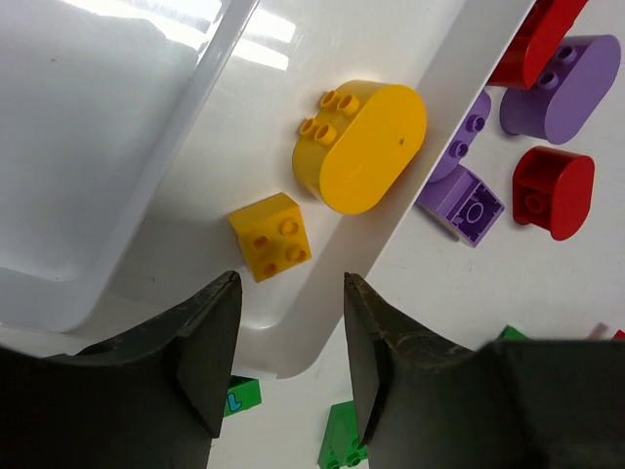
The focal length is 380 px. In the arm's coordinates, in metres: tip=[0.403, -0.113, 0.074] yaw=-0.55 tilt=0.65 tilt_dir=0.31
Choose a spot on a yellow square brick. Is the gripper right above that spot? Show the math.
Yellow square brick: at (270, 235)
Going straight down, the gripper lands at: (259, 246)
Offset right in the image ≈ 0.006 m
Offset up in the image ≈ 0.005 m
Image right, in the arm's axes = (cos(yaw), sin(yaw)) = (cos(-0.55), sin(-0.55)) = (0.853, -0.523)
Image up, in the arm's axes = (-sin(yaw), cos(yaw)) = (0.523, 0.853)
Move = offset right × image right + offset up × image up = 0.006 × (0.853, -0.523) + 0.005 × (0.523, 0.853) = (0.008, 0.001) m
Target = tip + move = (0.403, -0.113) + (0.008, 0.001) = (0.411, -0.112) m
Distance to move = √(0.008² + 0.001²) = 0.008 m
Lined up (within 0.02 m)? 0.008 < 0.02, so yes
